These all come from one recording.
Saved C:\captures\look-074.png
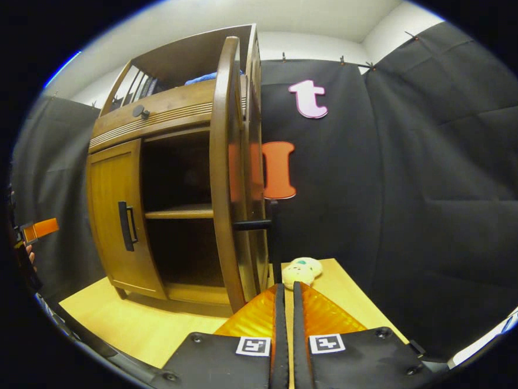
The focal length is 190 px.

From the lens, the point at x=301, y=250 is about 964 mm away.
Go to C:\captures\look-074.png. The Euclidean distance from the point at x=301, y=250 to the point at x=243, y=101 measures 868 mm.
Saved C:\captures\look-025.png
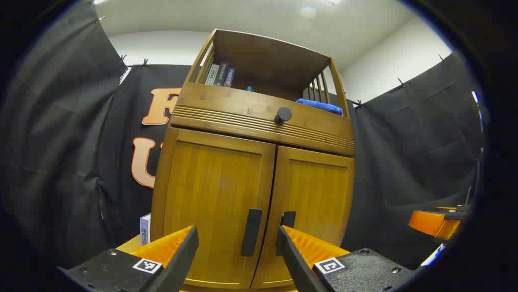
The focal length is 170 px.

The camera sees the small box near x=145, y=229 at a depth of 404 mm.
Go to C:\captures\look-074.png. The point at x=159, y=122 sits 409 mm from the camera.
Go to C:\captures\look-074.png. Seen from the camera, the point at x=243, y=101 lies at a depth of 392 mm.
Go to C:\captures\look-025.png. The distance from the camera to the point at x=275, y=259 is 311 mm.
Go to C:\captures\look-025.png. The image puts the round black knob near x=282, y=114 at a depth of 378 mm.
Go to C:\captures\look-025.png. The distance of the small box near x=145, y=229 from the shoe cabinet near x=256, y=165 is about 490 mm.
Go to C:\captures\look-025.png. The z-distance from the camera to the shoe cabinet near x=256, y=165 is 361 mm.
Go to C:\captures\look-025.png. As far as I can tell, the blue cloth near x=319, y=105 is 485 mm from the camera.
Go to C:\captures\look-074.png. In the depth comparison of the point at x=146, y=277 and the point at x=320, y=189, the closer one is the point at x=146, y=277.
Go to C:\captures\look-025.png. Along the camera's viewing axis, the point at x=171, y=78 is 858 mm out.
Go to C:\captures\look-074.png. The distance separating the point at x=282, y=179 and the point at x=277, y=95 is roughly 546 mm.
